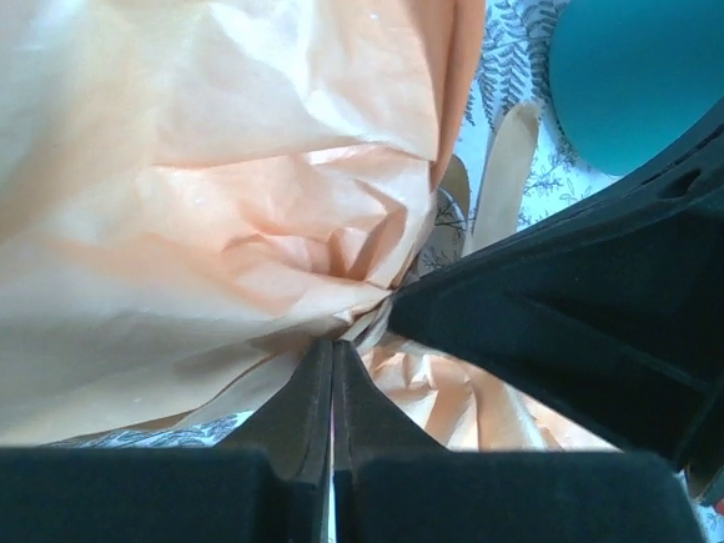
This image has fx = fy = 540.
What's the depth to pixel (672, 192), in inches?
4 in
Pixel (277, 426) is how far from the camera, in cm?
9 cm
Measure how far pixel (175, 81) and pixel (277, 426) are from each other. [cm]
10 cm
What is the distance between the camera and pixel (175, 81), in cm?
14 cm
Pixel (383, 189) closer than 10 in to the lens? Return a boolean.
true
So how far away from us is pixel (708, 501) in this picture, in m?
0.11 m
